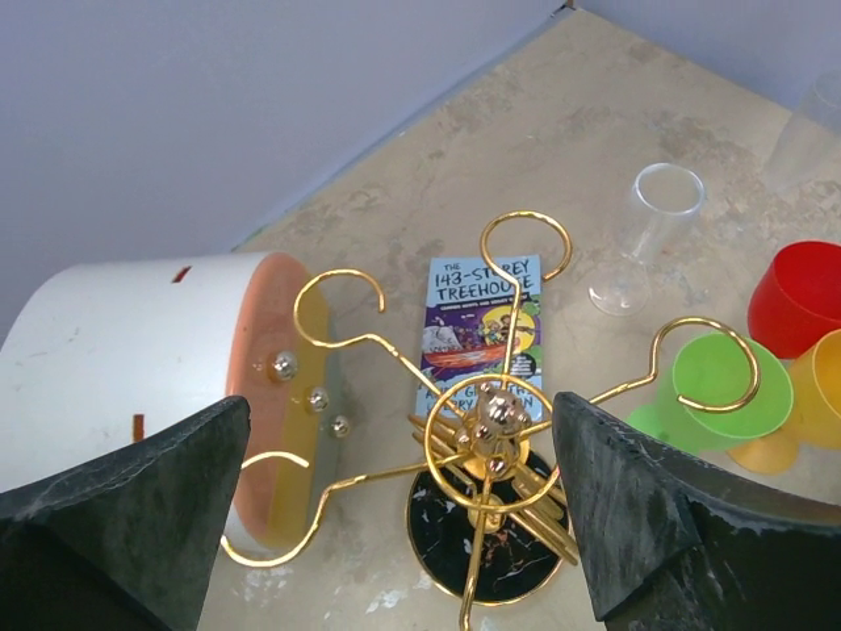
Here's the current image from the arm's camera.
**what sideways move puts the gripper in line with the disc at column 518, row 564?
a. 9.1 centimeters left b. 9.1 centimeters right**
b

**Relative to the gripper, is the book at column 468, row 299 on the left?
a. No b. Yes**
a

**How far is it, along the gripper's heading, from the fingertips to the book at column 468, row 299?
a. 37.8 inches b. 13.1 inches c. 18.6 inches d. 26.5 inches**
b

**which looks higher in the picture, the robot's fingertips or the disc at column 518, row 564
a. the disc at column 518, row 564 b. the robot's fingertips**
b

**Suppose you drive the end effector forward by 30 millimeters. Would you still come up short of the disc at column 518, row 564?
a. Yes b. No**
a

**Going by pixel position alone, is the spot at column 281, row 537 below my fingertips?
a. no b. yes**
b

